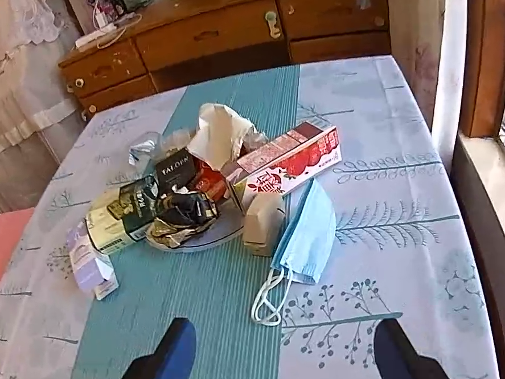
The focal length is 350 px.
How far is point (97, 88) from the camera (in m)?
1.077
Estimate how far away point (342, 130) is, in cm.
45.0
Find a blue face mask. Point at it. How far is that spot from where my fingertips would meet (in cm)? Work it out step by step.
Where the fingertips would meet: pixel (287, 328), depth ~ 12.9 cm
Blue face mask: pixel (304, 249), depth ~ 31.2 cm
Forward = object depth - fingertip depth = 31.2 - 12.9 = 18.3 cm
Right of the fingertips ~ 1.6 cm
Down from the fingertips ~ -2.1 cm
Straight-line distance = sqrt(forward**2 + right**2 + down**2) = sqrt(18.3**2 + 1.6**2 + (-2.1)**2) = 18.5 cm
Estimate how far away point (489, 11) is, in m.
0.591
